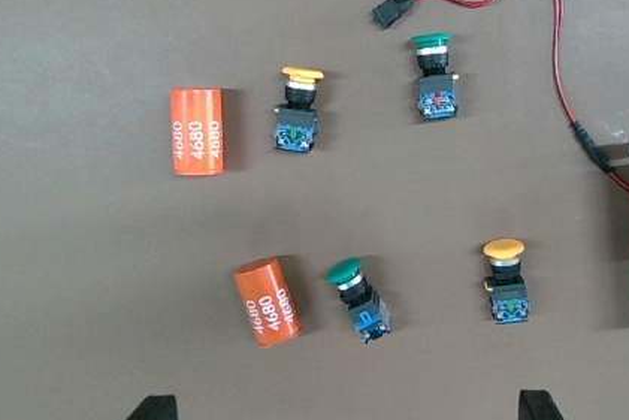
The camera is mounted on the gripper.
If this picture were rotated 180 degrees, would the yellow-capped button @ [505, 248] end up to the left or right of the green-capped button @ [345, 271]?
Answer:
Left
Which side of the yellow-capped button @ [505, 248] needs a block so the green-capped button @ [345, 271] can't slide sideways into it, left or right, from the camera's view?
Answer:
Left
